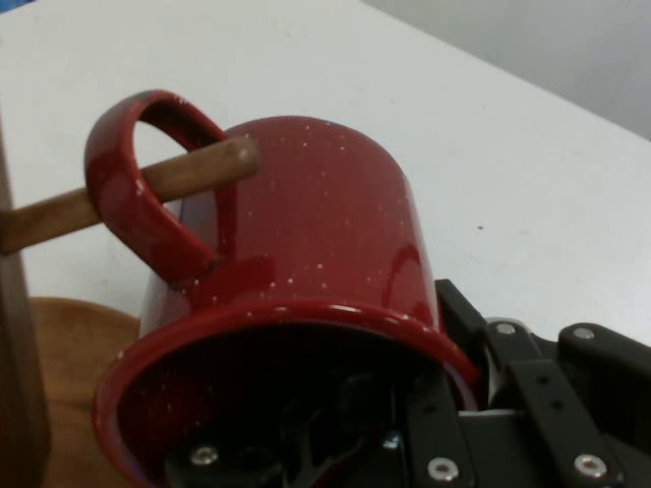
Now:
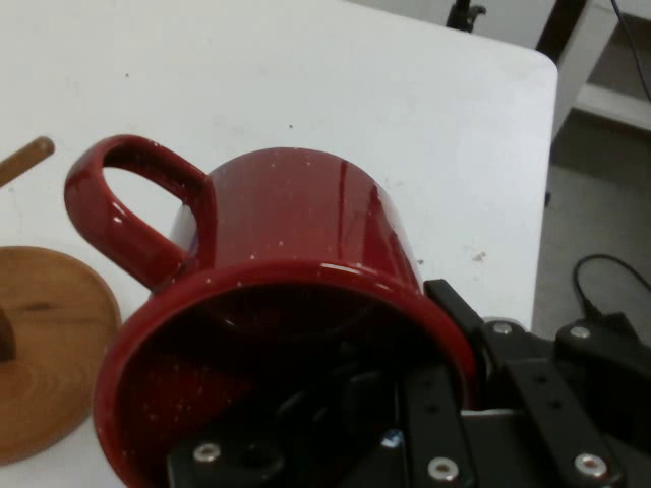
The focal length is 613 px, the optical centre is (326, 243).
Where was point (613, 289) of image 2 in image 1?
out of view
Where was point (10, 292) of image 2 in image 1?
[67, 368]
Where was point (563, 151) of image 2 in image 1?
out of view
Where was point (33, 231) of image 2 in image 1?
[123, 277]
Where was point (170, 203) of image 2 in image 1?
hidden
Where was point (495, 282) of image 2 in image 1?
out of view
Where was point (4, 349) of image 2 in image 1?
[29, 472]
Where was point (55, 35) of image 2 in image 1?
[209, 43]
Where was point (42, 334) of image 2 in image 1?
[95, 455]
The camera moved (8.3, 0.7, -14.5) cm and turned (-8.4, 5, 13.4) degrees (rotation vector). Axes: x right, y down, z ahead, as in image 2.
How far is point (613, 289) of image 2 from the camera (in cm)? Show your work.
In image 1: out of view, so can't triangulate
Depth by eye ≈ 128.8 cm
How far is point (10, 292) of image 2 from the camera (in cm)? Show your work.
In image 1: (67, 368)
Lens distortion: small
With the camera's turn undone = (67, 368) rotated by (8.4, -5, -13.4) degrees = (36, 343)
Shift in y = 343 − 292 = 51 px
Pixels from centre = 343 − 243 = 100 px
Depth = (focal length × move down − pixels from centre × move ahead) ÷ shift = (613 × 0.7 − 100 × (-14.5)) ÷ 51 = (429.1 − (-1450)) ÷ 51 = 1879.1 ÷ 51 = 36.8 cm
